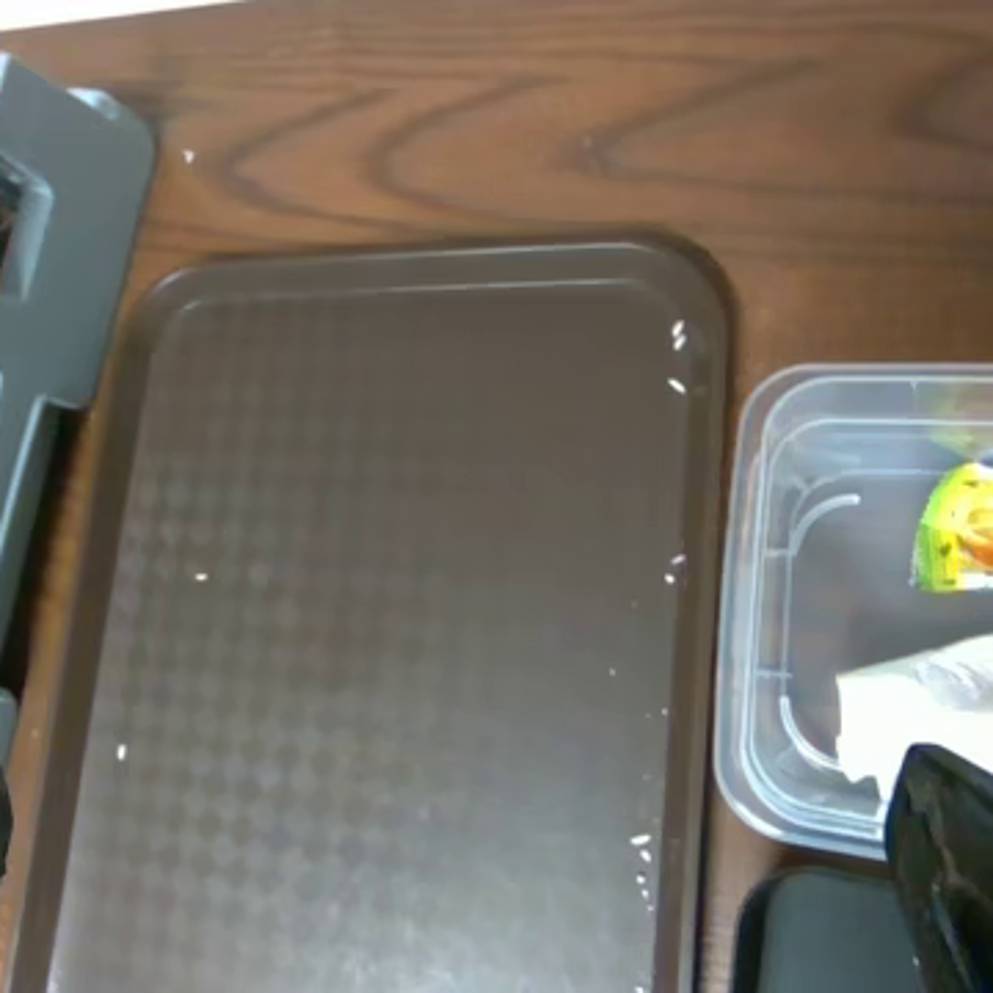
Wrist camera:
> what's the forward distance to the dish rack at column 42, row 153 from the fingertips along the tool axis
37.9 centimetres
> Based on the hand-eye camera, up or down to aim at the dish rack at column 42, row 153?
up
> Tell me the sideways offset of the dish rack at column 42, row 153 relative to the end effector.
19.0 centimetres to the left
